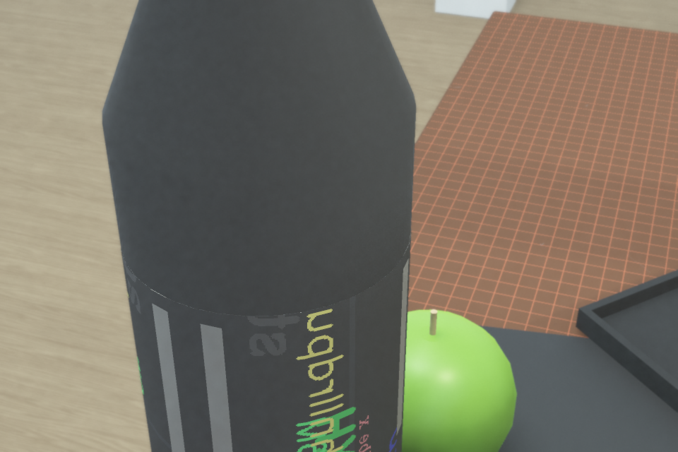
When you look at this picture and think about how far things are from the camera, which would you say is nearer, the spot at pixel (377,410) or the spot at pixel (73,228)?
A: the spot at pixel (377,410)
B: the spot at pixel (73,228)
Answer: A
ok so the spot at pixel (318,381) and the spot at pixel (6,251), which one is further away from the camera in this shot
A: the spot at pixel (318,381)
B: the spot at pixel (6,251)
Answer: B
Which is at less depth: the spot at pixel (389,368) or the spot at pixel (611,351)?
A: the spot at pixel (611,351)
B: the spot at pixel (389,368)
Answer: B
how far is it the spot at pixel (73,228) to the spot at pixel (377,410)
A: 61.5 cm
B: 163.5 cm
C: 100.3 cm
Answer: B
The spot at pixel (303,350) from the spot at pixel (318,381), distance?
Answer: 1.1 cm
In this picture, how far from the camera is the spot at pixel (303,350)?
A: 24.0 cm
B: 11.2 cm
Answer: A
